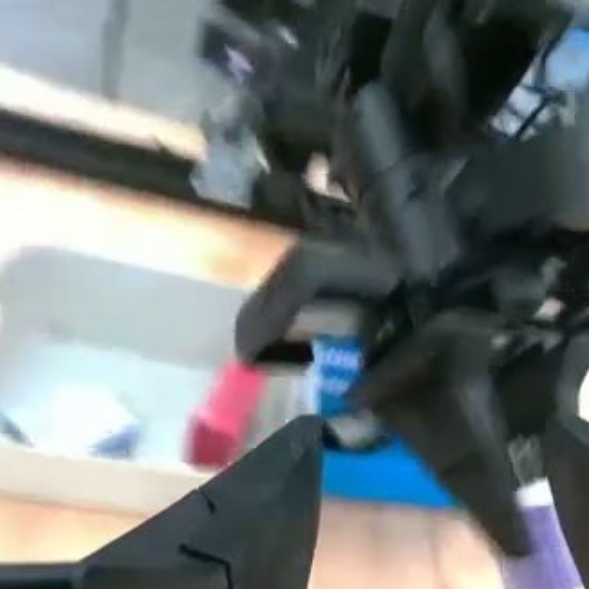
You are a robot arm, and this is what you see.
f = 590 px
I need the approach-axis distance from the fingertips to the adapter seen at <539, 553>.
Projected onto the approach axis, the distance from the fingertips to the adapter seen at <539, 553> comes to 57 mm.

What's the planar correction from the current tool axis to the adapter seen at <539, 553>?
The alignment correction needed for the adapter seen at <539, 553> in the gripper frame is 42 mm to the right and 77 mm down.

